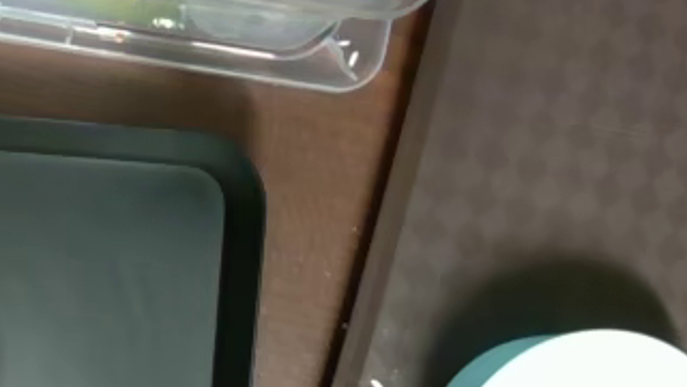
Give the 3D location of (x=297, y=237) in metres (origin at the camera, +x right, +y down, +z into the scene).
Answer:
(-0.019, 0.018, 0.280)

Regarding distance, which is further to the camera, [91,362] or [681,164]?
[681,164]

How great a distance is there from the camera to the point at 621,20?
31.5 centimetres

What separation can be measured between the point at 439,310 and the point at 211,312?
3.68 inches

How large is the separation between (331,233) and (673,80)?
16.0cm

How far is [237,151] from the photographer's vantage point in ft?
0.829

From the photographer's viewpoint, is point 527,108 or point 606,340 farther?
point 527,108

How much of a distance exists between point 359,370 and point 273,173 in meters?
0.087

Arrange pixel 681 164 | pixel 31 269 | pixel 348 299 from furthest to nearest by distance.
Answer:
pixel 681 164 → pixel 348 299 → pixel 31 269

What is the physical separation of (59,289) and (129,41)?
98mm

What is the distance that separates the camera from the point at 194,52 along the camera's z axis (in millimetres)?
267

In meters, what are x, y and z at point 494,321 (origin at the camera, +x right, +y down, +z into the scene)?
(0.061, 0.053, 0.298)

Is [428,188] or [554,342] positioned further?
[428,188]

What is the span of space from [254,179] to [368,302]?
0.076 m

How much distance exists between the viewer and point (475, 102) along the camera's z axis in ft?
0.977

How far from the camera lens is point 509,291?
0.300m

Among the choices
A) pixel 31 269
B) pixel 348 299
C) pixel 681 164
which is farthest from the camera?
pixel 681 164

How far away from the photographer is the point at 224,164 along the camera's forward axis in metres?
0.265

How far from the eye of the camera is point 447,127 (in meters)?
0.294

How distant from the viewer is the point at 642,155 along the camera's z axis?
31.7cm

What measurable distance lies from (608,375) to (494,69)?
12.7cm

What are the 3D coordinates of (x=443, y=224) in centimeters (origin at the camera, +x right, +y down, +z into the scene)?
(3.9, 1.3, 29.3)

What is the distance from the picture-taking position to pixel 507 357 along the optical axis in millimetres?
270
